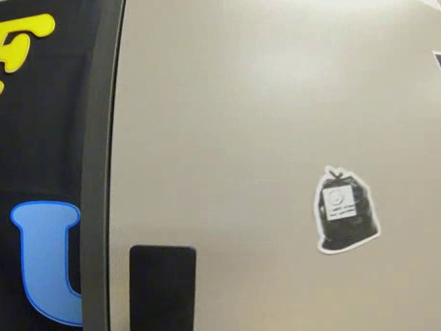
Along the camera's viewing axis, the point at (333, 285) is 6.5in out.
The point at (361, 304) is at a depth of 6.4in.
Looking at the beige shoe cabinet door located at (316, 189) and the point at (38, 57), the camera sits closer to the beige shoe cabinet door located at (316, 189).
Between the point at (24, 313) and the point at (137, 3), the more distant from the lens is the point at (24, 313).
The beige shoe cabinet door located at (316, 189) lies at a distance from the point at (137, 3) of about 7.5in.
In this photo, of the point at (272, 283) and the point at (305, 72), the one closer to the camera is the point at (272, 283).
